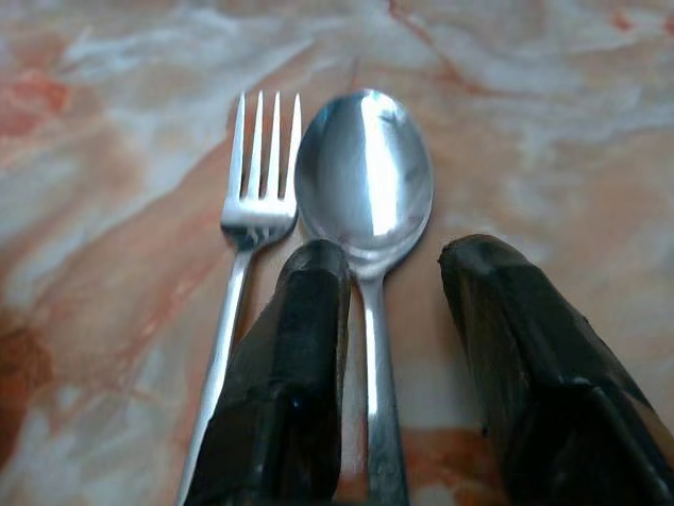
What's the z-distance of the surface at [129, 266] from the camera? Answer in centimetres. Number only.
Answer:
12.8
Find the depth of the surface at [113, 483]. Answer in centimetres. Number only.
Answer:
9.6
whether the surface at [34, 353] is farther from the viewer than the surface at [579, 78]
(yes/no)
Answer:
No
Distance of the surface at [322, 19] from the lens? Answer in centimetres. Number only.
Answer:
21.3
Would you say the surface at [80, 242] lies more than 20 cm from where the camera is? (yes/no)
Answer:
No
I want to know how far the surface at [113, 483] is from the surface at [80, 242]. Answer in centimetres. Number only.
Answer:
7.3
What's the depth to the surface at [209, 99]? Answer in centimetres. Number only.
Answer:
17.5
